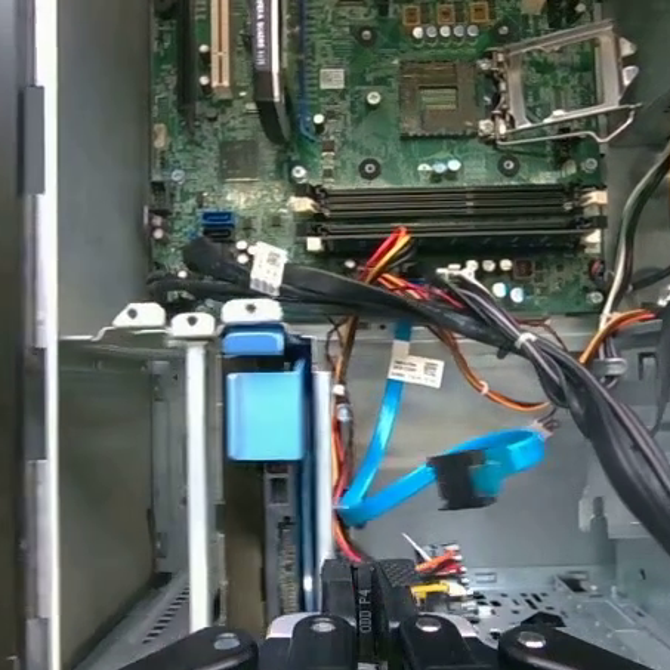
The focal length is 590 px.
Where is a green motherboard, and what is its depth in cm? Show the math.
Location: (388, 95)
Edges: (153, 156), (599, 156)
Apparent span = 599 - 153 = 446 px
Physical span ~ 24.4 cm
Depth = focal length * physical span / apparent span = 590 * 24.4 / 446 = 32.3 cm
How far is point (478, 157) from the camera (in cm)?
31.9
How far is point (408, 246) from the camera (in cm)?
25.6
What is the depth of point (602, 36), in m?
0.296
